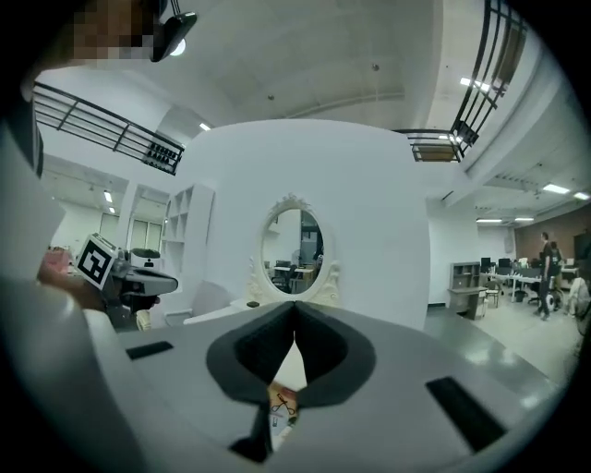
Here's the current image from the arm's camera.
In three-dimensional space, how far apart are the spot at <413, 295> and the spot at <189, 270>? Roughly is fine.

181 cm

In three-dimensional space, how far apart are the spot at <337, 298> and the spot at <263, 215>? Roughly is fine.

77 cm

In three-dimensional space, how far apart are the spot at <340, 166> and the spot at <332, 238>? Roughly is fine.

48 cm

From the camera, how far is the spot at <189, 270>? Roughly is fine.

120 cm

Can you see whether the spot at <332, 238> or the spot at <263, 215> is farther from the camera?

the spot at <263, 215>

For this photo, is the spot at <413, 295> or the spot at <340, 166> closer to the camera?

the spot at <413, 295>

Measured from the camera, is the spot at <337, 298> farther than the spot at <227, 156>? Yes or no?

no

